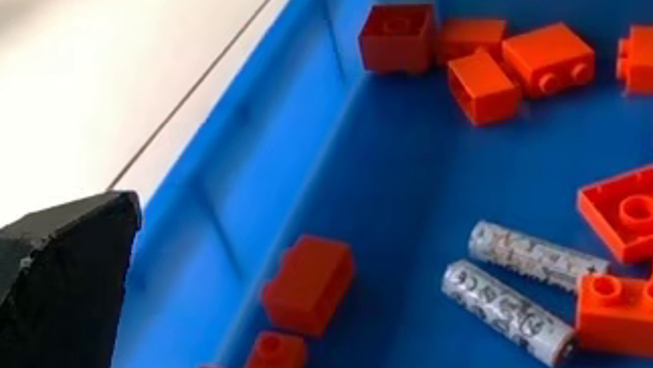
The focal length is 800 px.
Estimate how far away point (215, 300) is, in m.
0.262
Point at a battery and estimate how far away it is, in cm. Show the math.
Location: (508, 312)
Opposite edges: (447, 272), (568, 352)
Size in the image = √((568 − 447)² + (352 − 272)²) = 145 px
Actual size ≈ 4.7 cm
Depth = focal length × actual size / size in the image = 800 × 4.7 / 145 = 25.9 cm
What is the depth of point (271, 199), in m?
0.299
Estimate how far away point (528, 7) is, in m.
0.353
